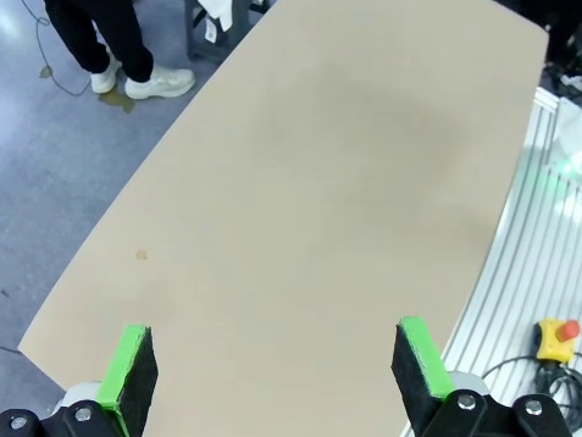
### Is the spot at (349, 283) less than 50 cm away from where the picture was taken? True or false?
false

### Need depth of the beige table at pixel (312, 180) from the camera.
75.2 cm

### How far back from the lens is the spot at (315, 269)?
69.7 cm

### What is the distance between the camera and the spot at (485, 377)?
76.9 cm

